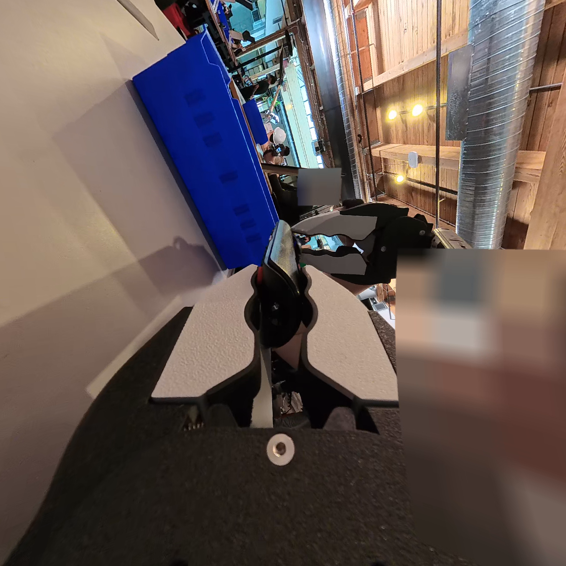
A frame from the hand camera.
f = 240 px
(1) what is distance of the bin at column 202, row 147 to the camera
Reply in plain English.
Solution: From the viewpoint of this photo, the bin at column 202, row 147 is 30.6 cm away.
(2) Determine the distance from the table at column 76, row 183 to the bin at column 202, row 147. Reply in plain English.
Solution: Taking depth into account, the table at column 76, row 183 and the bin at column 202, row 147 are 18.9 cm apart.
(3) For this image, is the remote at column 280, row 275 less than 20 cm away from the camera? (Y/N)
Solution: Y.
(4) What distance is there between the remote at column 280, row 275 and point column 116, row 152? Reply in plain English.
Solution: The distance from the remote at column 280, row 275 to point column 116, row 152 is 20.6 cm.
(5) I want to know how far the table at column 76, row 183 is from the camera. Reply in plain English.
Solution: The table at column 76, row 183 sits 15.5 cm from the camera.
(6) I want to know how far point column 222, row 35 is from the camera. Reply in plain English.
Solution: Looking through the camera, point column 222, row 35 is about 361.5 cm away.
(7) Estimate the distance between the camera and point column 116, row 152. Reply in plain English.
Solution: The camera is separated from point column 116, row 152 by 20.6 cm.
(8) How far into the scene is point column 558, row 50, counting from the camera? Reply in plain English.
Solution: As far as I can tell, point column 558, row 50 is 205.6 cm from the camera.
